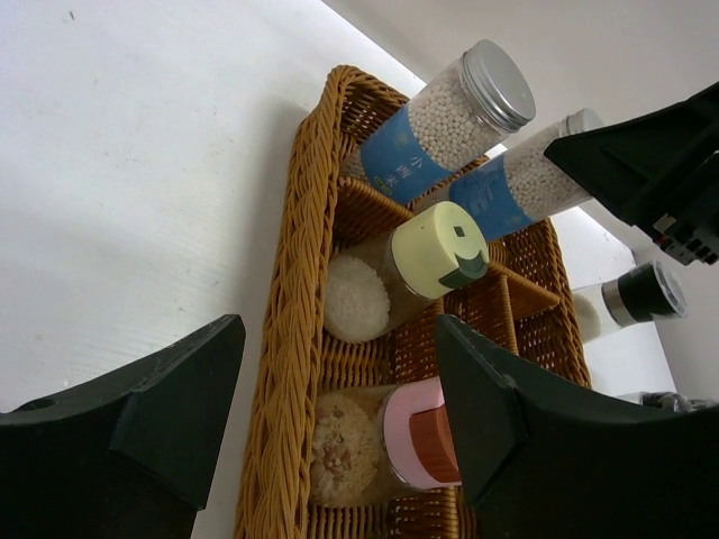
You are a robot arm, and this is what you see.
Looking down the gripper's axis, the fingertips are behind the blue-labelled jar at pixel (478, 101) by 15.7 cm.
To line the gripper up with the pink-capped jar at pixel (383, 446), it needs to move 1.9 cm to the right.
In the photo, the blue-labelled jar at pixel (478, 101) is found to the right of the gripper.
